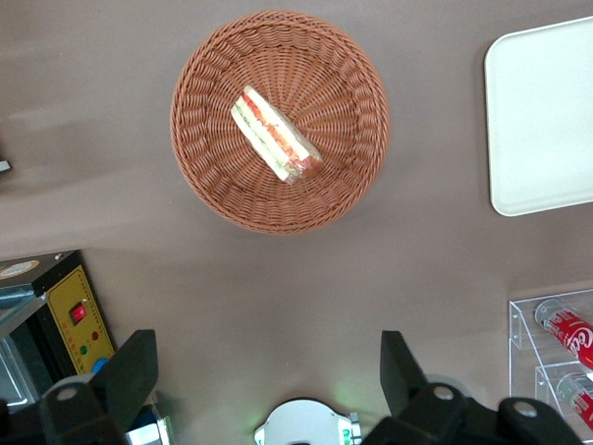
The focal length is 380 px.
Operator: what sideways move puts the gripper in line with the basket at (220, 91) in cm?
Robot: left: 9.7
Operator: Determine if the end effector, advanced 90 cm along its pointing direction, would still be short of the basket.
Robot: no
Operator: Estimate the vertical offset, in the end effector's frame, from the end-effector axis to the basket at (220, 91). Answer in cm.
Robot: up: 16.0
